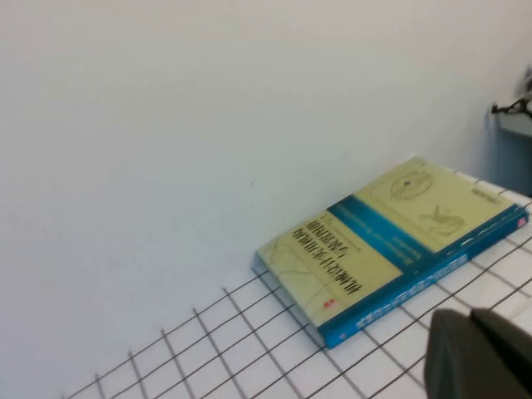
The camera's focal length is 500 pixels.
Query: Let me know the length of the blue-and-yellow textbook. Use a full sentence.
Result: The longest side of the blue-and-yellow textbook is approximately 270 mm.
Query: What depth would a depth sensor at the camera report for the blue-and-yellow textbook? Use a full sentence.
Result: The picture puts the blue-and-yellow textbook at a depth of 602 mm.
